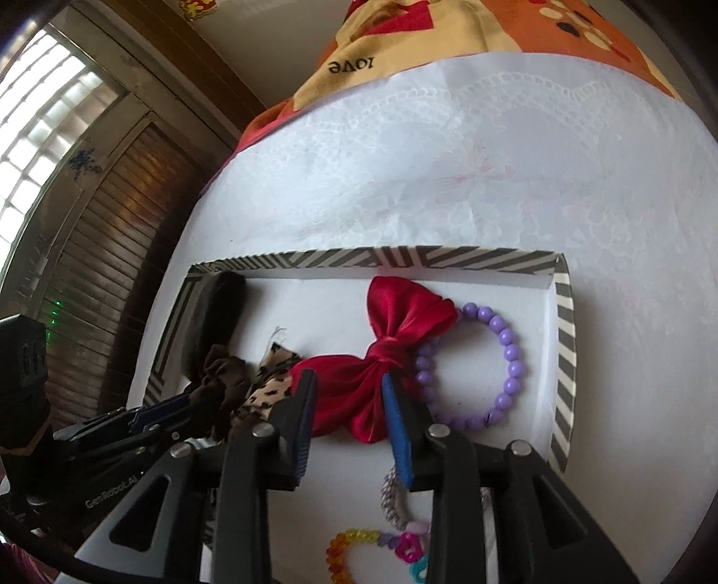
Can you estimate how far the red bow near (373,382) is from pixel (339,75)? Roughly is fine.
0.31 m
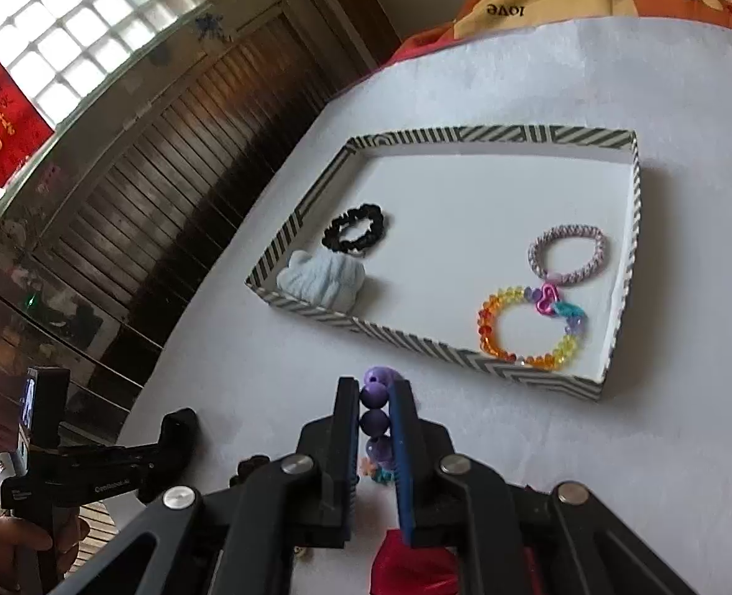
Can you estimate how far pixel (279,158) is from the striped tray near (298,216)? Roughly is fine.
0.33 m
